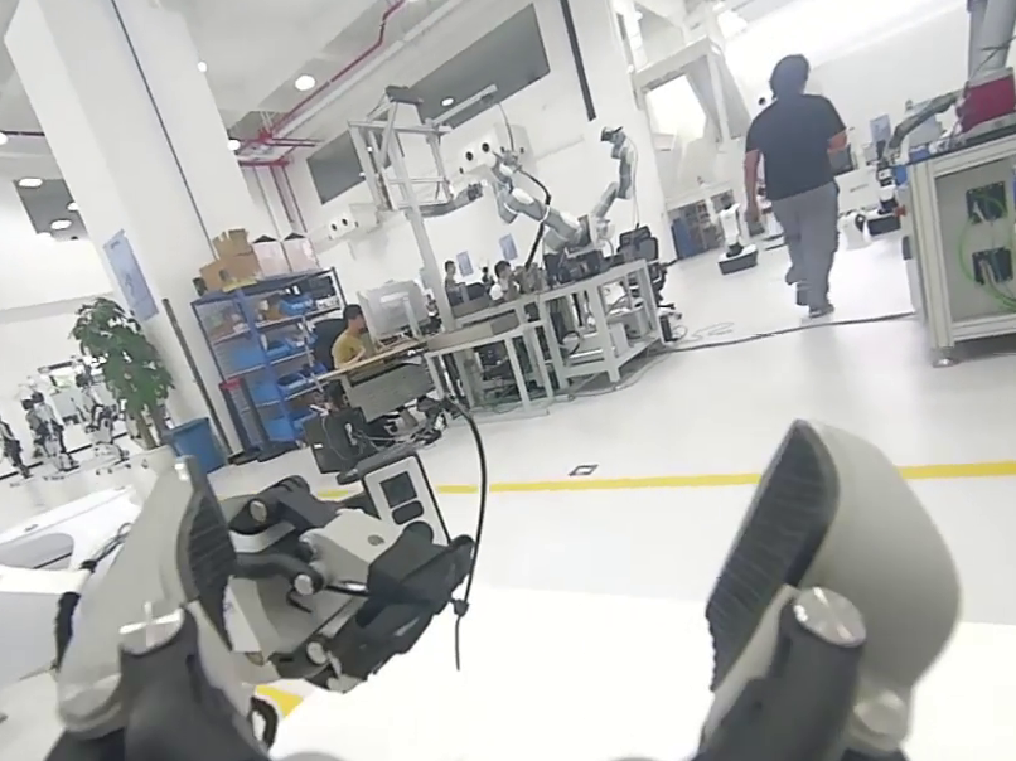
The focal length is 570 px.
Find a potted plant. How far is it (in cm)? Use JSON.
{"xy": [106, 331], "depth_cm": 489.1}
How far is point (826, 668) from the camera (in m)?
0.06
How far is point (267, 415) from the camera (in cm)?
485.9
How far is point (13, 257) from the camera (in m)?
6.04
